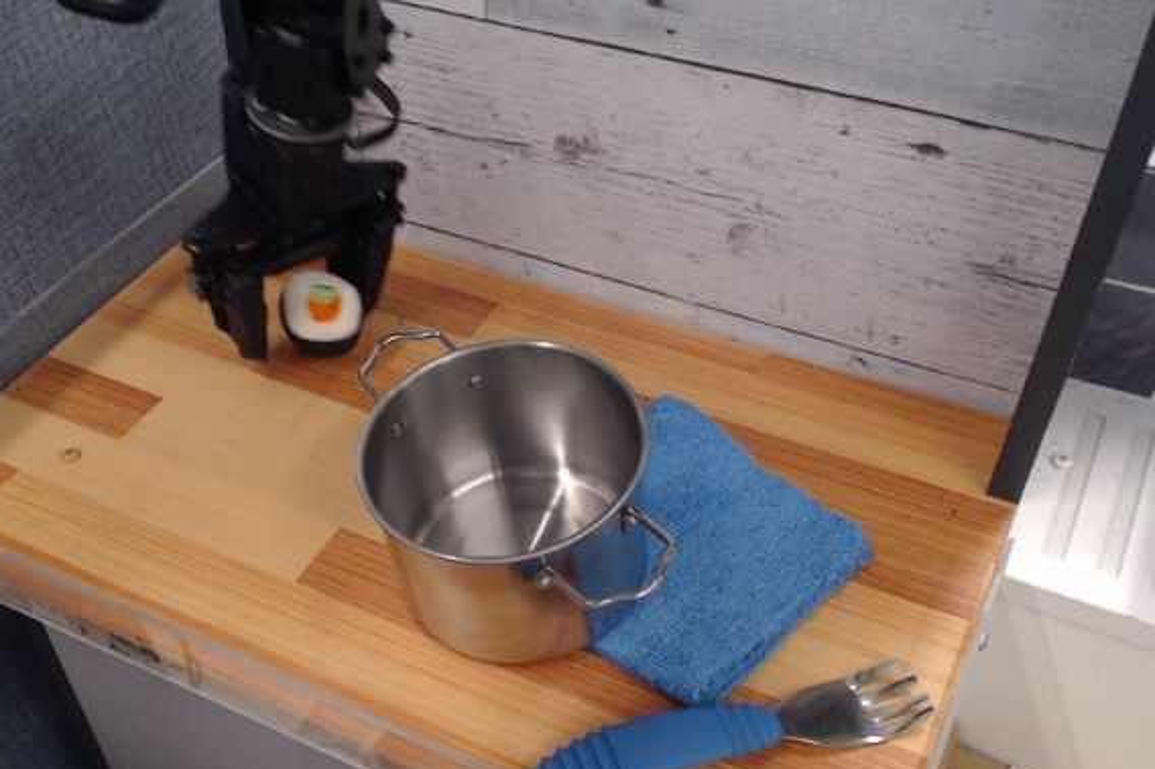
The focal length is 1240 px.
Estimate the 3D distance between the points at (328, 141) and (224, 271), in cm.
6.9
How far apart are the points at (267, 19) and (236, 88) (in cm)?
3.9
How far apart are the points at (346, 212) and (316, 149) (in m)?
0.059
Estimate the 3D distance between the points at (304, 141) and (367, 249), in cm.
7.9
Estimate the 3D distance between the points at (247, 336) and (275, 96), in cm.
10.3
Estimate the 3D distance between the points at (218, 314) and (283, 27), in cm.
13.5
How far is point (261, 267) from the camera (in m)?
0.503
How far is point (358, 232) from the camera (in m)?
0.526
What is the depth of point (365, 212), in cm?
52.3
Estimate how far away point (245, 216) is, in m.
0.487
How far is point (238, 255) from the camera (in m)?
0.489
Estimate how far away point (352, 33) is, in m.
0.424
